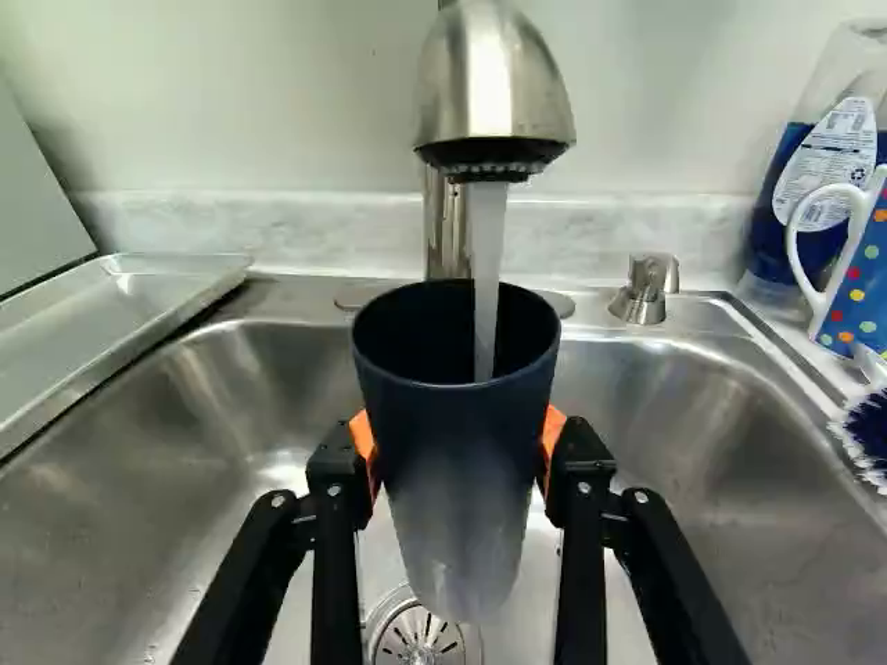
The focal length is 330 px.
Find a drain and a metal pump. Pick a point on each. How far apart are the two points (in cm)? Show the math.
Drain: pixel (420, 637), depth ≈ 30.7 cm
Metal pump: pixel (640, 293), depth ≈ 32.4 cm
Difference across the image ≈ 38.9 cm
Depth difference = 32.4 - 30.7 = 1.7 cm
Straight-line distance = √(difference across the image² + depth difference²) = √(38.9² + 1.7²) = 38.9 cm
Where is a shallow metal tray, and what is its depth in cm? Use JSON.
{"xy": [126, 317], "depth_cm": 34.7}
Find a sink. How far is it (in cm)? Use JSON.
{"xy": [209, 457], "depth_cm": 34.9}
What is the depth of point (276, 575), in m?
0.110
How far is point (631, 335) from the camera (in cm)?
31.1
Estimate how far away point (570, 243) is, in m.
0.386
